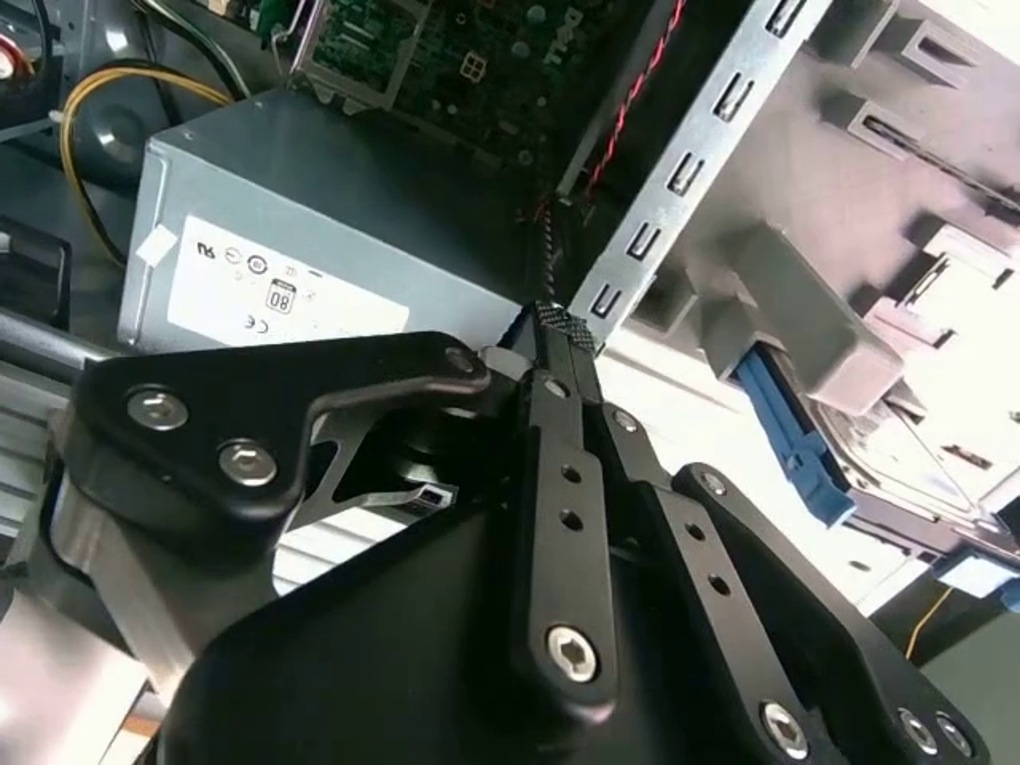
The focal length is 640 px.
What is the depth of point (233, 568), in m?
0.071
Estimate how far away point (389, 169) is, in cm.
25.8
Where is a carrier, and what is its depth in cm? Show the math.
Location: (792, 442)
Edge pixels: (773, 447), (814, 425)
Span in the image = √((814 - 773)² + (447 - 425)²) = 47 px
Physical span ≈ 2.1 cm
Depth = focal length × physical span / span in the image = 640 × 2.1 / 47 = 28.6 cm
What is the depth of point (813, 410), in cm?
30.2
